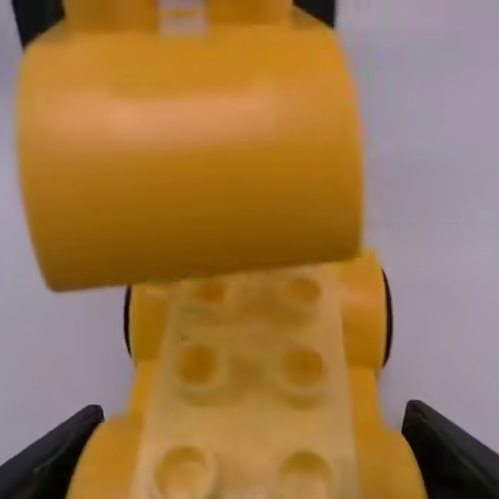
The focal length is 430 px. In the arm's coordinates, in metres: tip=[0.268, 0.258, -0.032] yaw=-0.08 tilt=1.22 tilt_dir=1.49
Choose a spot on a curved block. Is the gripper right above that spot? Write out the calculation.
Curved block: pixel (192, 161)
Spot straight below the gripper: (255, 427)
Offset right in the image ≈ -0.006 m
Offset up in the image ≈ -0.005 m, after correcting for the viewing angle (in raw pixels, the point is above the landing spot)
Image right, in the arm's axes = (cos(yaw), sin(yaw)) = (cos(-0.08), sin(-0.08)) = (0.997, -0.080)
Image up, in the arm's axes = (-sin(yaw), cos(yaw)) = (0.080, 0.997)
Move = offset right * image right + offset up * image up = -0.006 * (0.997, -0.080) + (-0.005) * (0.080, 0.997) = (-0.006, -0.005) m
New position = tip + move = (0.268, 0.258) + (-0.006, -0.005) = (0.262, 0.253) m
Length of the move = sqrt((-0.006)^2 + (-0.005)^2) = 0.008 m
Lined up (within 0.02 m)? 0.008 < 0.02, so yes
